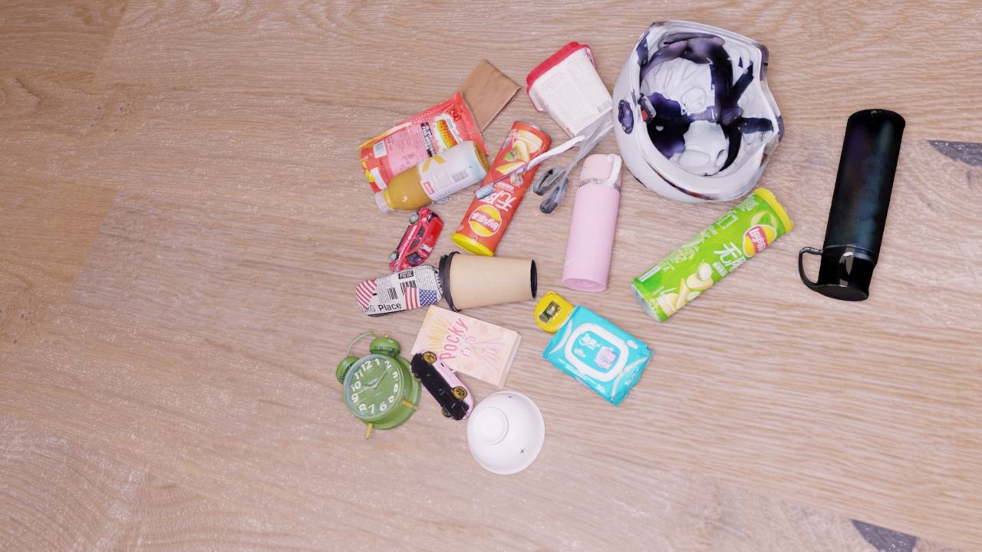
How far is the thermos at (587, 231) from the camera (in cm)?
102.1
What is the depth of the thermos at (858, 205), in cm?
90.2
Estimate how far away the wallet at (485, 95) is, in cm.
121.0
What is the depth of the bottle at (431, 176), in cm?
114.0
